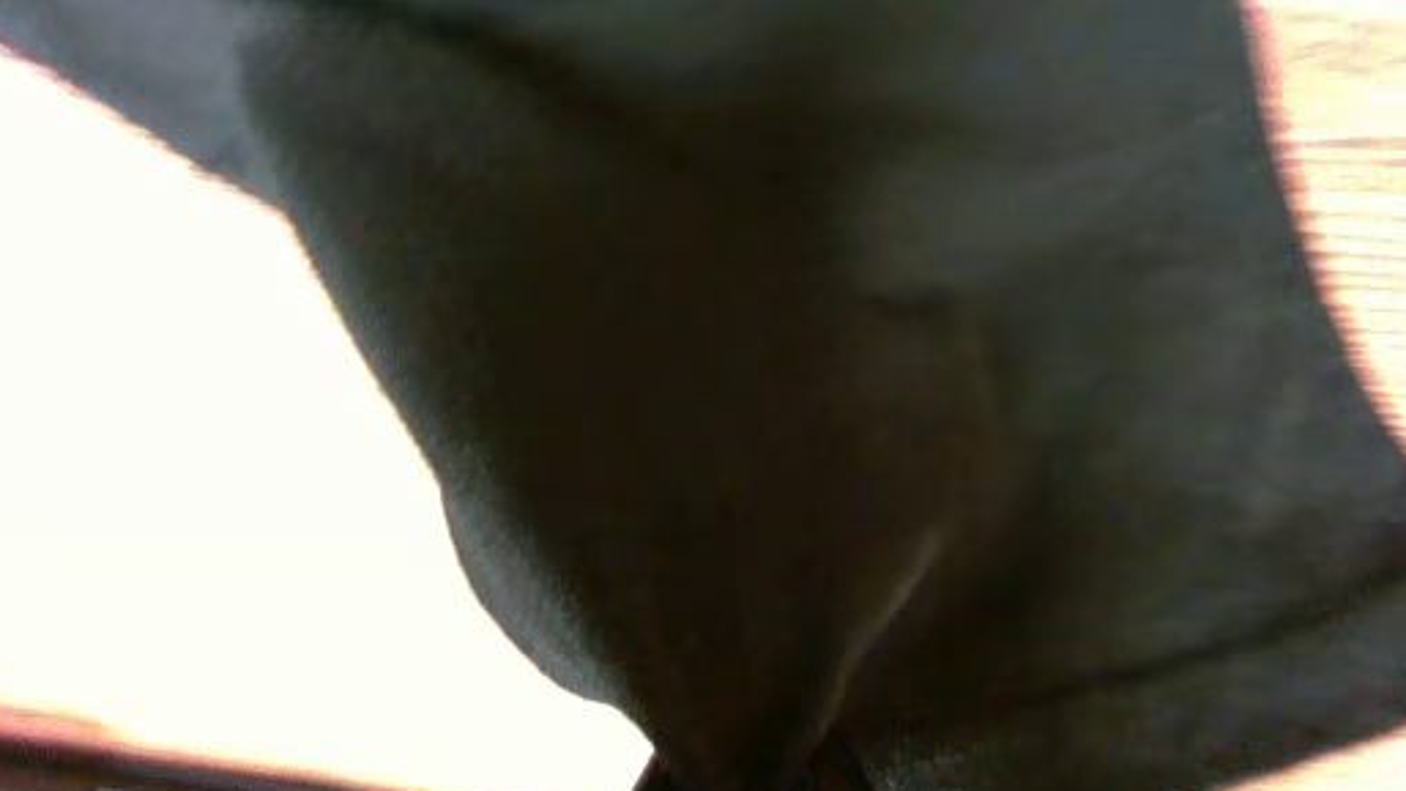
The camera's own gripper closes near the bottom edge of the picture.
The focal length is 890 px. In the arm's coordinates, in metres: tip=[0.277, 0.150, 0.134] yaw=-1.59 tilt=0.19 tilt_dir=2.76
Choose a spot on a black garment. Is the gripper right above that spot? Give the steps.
Black garment: pixel (808, 258)
Spot straight below the gripper: (790, 293)
Offset right in the image ≈ 0.004 m
Offset up in the image ≈ 0.006 m
Image right, in the arm's axes = (cos(yaw), sin(yaw)) = (cos(-1.59), sin(-1.59)) = (-0.019, -1.000)
Image up, in the arm's axes = (-sin(yaw), cos(yaw)) = (1.000, -0.019)
Move = offset right × image right + offset up × image up = 0.004 × (-0.019, -1.000) + 0.006 × (1.000, -0.019) = (0.006, -0.004) m
New position = tip + move = (0.277, 0.150) + (0.006, -0.004) = (0.283, 0.146) m
Distance to move = √(0.006² + (-0.004)²) = 0.007 m
Lined up (within 0.02 m)? 0.007 < 0.02, so yes
